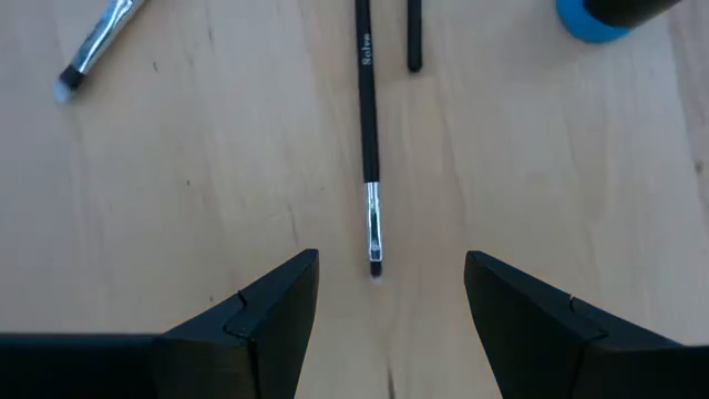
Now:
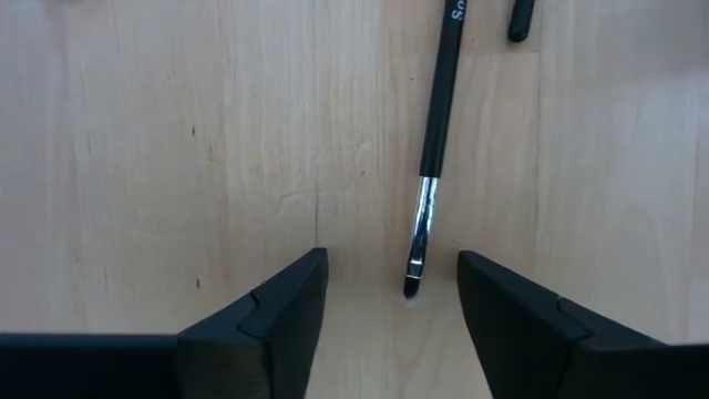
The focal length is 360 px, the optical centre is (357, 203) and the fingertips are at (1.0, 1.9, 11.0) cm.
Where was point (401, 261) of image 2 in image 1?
[365, 250]
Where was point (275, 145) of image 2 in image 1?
[252, 182]
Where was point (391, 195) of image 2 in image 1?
[347, 202]
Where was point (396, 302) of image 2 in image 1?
[366, 282]
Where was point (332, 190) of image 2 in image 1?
[302, 206]
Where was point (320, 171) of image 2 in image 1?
[290, 194]
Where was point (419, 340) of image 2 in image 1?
[392, 310]
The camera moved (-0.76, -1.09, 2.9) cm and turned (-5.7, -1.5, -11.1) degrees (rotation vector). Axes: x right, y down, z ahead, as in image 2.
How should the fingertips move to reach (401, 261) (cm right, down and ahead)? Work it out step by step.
Match in image 1: (365, 250)
Lens distortion: small
Without the rotation = (365, 250) rotated by (5.7, 1.5, 11.1) degrees = (369, 216)
Parallax in y = 216 - 261 = -45 px
Pixels from centre = 216 - 203 = 13 px
Depth = (focal length · move down - pixels from centre · move ahead) / parallax = (360 · (-1.09) - 13 · 2.9) / (-45) = (-392.4 - 37.7) / (-45) = -430.1 / (-45) = 9.6 cm
Right of the camera = (x - centre x) · depth / focal length = (401 - 357) · 9.6 / 360 = 1.2 cm
Down from the camera = (y - centre y) · depth / focal length = (261 - 203) · 9.6 / 360 = 1.5 cm
Offset = (right, down, depth) - fingertips = (1.2, 1.5, 9.6) - (1.0, 1.9, 11.0) = (0.2, -0.4, -1.4) cm
Between the fingers? yes
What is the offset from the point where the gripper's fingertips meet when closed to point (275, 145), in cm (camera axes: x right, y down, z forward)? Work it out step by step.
Match in image 1: (252, 182)
Lens distortion: small
Without the rotation = (252, 182) rotated by (5.7, 1.5, 11.1) degrees = (270, 127)
Parallax in y = 127 - 145 = -18 px
Pixels from centre = 127 - 203 = -76 px
Depth = (focal length · move down - pixels from centre · move ahead) / parallax = (360 · (-1.09) - (-76) · 2.9) / (-18) = (-392.4 - (-220.4)) / (-18) = -172 / (-18) = 9.6 cm
Right of the camera = (x - centre x) · depth / focal length = (275 - 357) · 9.6 / 360 = -2.2 cm
Down from the camera = (y - centre y) · depth / focal length = (145 - 203) · 9.6 / 360 = -1.5 cm
Offset = (right, down, depth) - fingertips = (-2.2, -1.5, 9.6) - (1.0, 1.9, 11.0) = (-3.2, -3.4, -1.4) cm
Between the fingers? no
